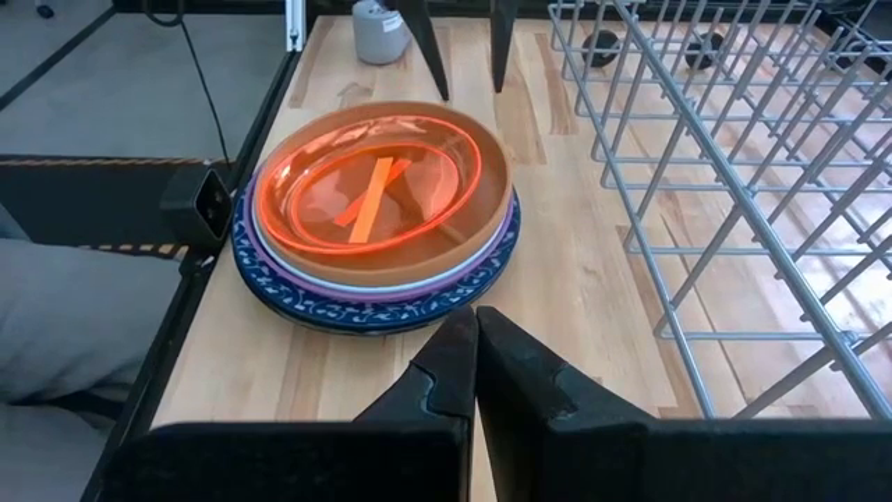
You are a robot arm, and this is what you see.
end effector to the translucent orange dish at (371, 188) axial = 23.4 cm.
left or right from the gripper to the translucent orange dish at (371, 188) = Left.
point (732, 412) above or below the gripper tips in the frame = Below.
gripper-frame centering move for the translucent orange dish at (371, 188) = Left 6.5 cm / down 2.1 cm.
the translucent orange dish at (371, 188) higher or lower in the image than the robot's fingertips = Higher.
